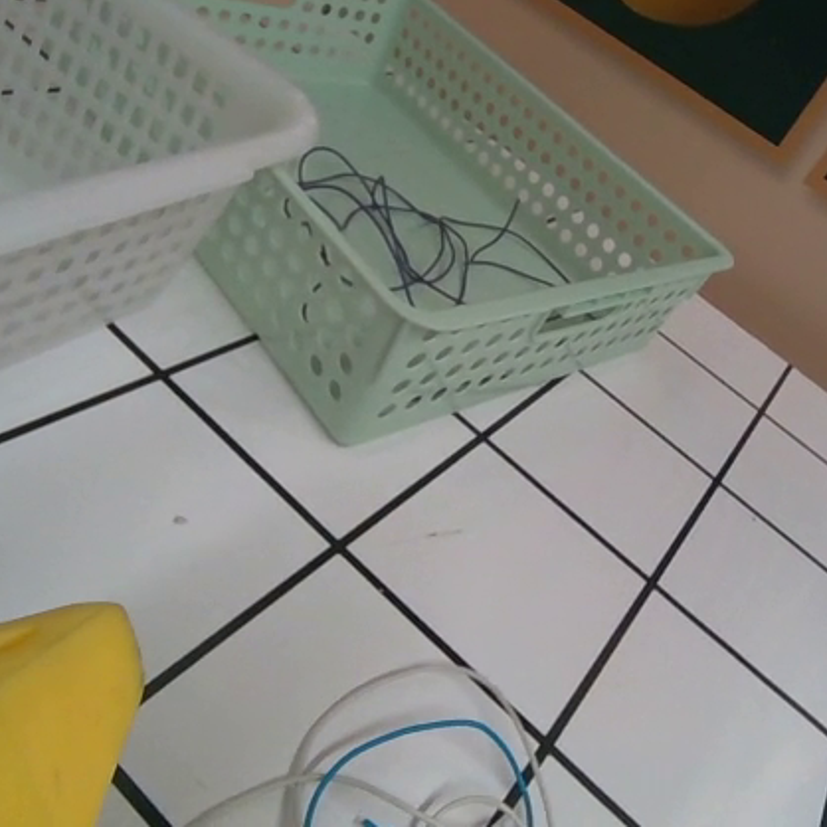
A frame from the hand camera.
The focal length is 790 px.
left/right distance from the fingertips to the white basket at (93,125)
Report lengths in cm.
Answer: Approximately 17.8 centimetres to the left.
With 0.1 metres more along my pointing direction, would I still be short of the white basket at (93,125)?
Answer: yes
